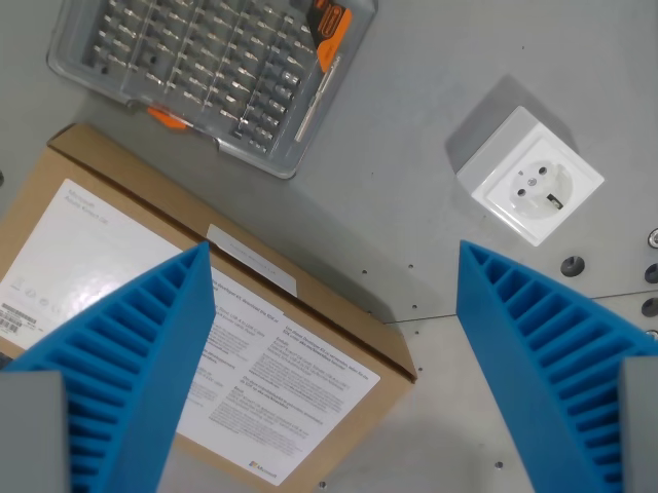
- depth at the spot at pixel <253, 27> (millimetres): 389
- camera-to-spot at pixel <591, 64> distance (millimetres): 415
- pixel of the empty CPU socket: Can't see any empty CPU socket
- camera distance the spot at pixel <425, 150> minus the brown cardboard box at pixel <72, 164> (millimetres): 61
